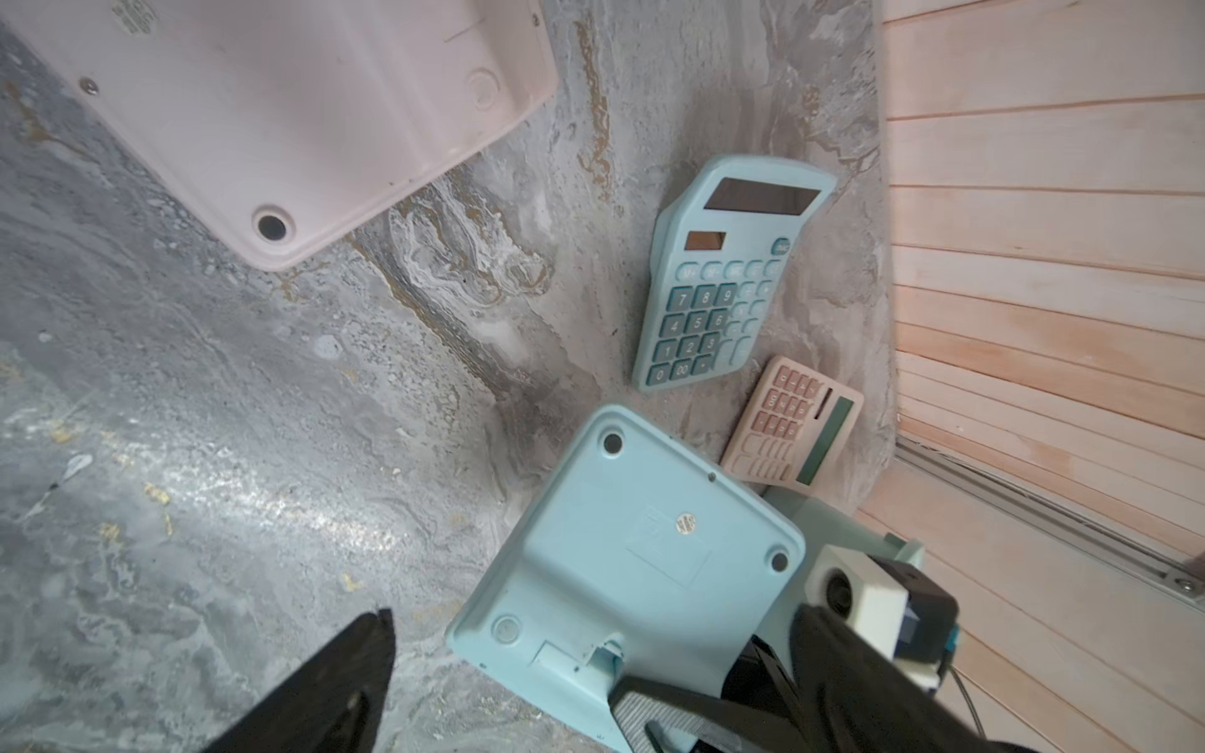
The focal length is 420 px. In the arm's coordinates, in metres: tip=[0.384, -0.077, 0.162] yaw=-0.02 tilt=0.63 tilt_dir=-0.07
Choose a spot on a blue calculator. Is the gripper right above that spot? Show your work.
Blue calculator: at (725, 233)
Spot straight below the gripper: (409, 371)
Error right in the image ≈ 0.177 m
Error up in the image ≈ 0.045 m
Image right, in the arm's axes = (cos(yaw), sin(yaw)) = (cos(-0.02), sin(-0.02)) = (1.000, -0.020)
Image up, in the arm's axes = (-sin(yaw), cos(yaw)) = (0.020, 1.000)
Move = error right · image right + error up · image up = 0.177 · (1.000, -0.020) + 0.045 · (0.020, 1.000) = (0.178, 0.041) m
Target = tip + move = (0.384, -0.077) + (0.178, 0.041) = (0.562, -0.036) m
Distance to move = √(0.178² + 0.041²) = 0.183 m
Lined up (within 0.02 m)? 0.183 ≥ 0.02, so no
